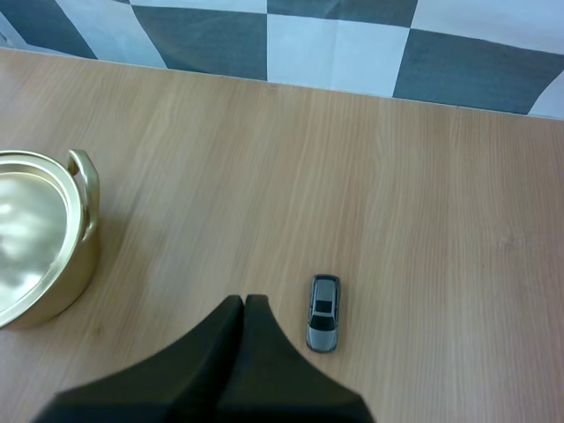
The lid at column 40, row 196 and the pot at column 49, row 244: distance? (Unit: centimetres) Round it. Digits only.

5

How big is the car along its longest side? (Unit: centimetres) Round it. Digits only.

7

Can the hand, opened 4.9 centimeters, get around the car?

Yes

